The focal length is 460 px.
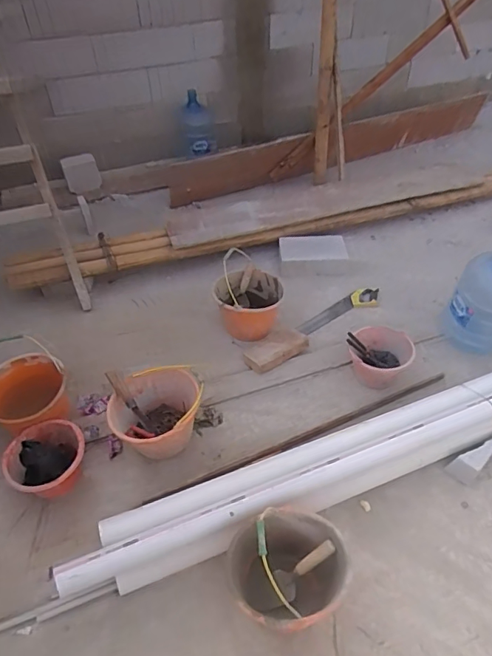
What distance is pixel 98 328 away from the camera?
2724 mm

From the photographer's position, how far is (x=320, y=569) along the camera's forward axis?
4.487 ft

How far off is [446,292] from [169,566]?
6.001ft

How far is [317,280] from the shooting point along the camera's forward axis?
2562 mm

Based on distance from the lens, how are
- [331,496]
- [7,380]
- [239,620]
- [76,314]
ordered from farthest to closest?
[76,314]
[7,380]
[331,496]
[239,620]

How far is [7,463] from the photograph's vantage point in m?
1.653

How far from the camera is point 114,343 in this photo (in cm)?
263.3

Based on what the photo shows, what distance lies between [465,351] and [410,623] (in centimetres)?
112.8

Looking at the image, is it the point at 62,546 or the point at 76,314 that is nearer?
the point at 62,546

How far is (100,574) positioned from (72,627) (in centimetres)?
21.7

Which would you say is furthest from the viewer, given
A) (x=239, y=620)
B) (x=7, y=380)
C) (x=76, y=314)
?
(x=76, y=314)

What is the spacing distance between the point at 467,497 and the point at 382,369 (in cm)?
58.4

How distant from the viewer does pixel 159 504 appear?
1.458 metres

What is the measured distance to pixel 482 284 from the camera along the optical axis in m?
1.931

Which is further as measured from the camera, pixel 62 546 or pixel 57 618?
pixel 62 546

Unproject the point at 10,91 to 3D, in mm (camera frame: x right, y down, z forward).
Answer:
(-1216, -1220, 2401)

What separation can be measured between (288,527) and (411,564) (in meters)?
0.434

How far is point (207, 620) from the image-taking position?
53.54 inches

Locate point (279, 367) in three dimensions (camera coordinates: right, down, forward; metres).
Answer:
(0.152, 0.179, 2.099)

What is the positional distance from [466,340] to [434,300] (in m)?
0.363

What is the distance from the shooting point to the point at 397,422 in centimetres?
163.4

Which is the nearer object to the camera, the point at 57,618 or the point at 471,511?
the point at 57,618

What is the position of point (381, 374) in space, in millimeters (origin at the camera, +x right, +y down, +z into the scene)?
(573, 198, 1963)
